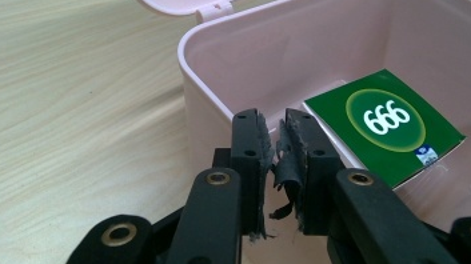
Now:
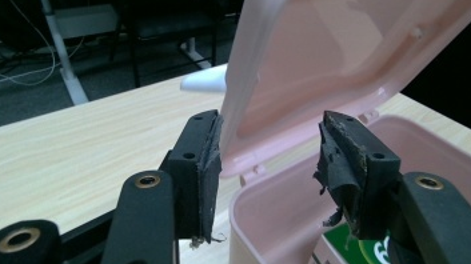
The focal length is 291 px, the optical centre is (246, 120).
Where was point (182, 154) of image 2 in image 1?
on the gripper
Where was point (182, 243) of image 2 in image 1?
[140, 124]
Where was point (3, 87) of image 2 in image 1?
out of view
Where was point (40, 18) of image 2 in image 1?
out of view
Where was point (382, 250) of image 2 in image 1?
[371, 113]
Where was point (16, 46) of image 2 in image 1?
out of view
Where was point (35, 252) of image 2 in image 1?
on the gripper
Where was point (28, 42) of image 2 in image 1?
out of view
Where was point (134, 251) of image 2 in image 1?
on the gripper
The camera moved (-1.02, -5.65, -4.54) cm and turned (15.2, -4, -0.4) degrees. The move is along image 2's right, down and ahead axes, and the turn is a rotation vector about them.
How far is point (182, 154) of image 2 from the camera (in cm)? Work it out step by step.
In image 1: it moves with the camera, so can't triangulate
Depth by eye ≈ 7.6 cm
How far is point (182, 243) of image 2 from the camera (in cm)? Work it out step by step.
In image 1: (140, 124)
Lens distortion: small
Corrected for the turn = (140, 124) rotated by (-15.2, 4, 0.4) degrees = (159, 202)
Parallax in y = 202 − 243 = -41 px
Pixels from centre = 202 − 120 = 82 px
Depth = (focal length × move down − pixels from centre × move ahead) ÷ parallax = (291 × (-5.65) − 82 × (-4.54)) ÷ (-41) = (-1644.15 − (-372.28)) ÷ (-41) = -1271.87 ÷ (-41) = 31.0 cm
